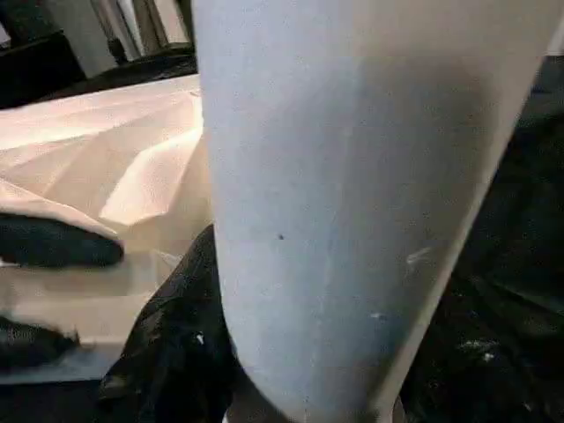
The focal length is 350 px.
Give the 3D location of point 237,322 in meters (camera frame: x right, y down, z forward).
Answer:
(-0.009, 0.021, 0.067)

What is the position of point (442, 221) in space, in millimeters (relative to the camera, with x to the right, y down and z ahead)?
(24, 1, 52)

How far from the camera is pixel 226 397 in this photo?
0.244ft

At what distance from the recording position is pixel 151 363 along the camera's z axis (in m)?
0.06

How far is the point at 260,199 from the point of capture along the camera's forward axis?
0.05 m

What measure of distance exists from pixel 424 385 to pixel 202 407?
4.3cm

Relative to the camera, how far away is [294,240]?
0.05m

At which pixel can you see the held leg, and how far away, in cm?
(353, 203), 4.8 cm

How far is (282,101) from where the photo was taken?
4.4 centimetres

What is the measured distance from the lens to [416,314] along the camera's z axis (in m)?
0.06

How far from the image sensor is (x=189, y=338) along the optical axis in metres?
0.06

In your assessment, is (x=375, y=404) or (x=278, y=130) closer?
(x=278, y=130)

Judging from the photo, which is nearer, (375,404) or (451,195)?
(451,195)

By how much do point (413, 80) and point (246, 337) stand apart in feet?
0.17

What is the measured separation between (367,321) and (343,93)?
0.120 feet

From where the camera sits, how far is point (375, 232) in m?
0.05
